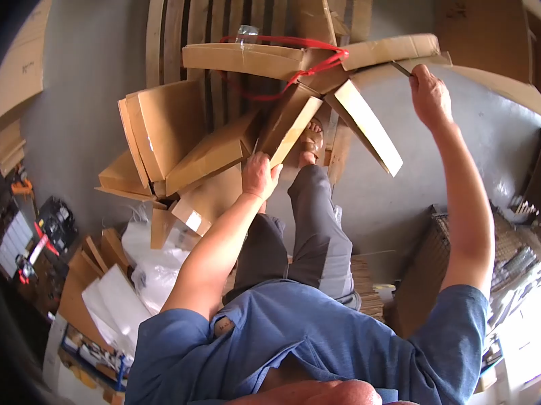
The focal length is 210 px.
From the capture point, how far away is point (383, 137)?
18.53 inches

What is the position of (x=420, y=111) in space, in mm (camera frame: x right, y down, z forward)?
(273, -171, 284)

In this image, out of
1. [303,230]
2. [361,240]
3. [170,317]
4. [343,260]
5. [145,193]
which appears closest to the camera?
[170,317]

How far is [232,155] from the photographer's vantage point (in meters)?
0.521

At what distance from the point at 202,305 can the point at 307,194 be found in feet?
1.371

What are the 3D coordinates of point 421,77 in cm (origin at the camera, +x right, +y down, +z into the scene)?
(27.0, -23.0, 25.0)

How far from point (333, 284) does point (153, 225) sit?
670 mm

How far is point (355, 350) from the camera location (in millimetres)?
199

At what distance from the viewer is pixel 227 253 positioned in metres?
0.402

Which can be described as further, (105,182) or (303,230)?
(105,182)

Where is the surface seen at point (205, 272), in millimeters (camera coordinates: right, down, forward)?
(-115, 122, 337)

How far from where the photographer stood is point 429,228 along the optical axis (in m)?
1.249

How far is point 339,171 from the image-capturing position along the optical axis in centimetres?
106.2

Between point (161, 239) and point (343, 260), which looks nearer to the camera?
point (343, 260)

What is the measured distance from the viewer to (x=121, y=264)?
1378mm

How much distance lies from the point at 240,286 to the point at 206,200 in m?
0.333

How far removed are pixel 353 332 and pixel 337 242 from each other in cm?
30.4

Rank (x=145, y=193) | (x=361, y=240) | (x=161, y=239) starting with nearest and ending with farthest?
(x=145, y=193) → (x=161, y=239) → (x=361, y=240)

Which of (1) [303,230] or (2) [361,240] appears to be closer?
(1) [303,230]

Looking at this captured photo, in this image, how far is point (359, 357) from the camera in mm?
185

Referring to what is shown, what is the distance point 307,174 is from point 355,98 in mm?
300

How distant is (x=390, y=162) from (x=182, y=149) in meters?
0.751

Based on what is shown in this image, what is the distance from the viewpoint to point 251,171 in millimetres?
512
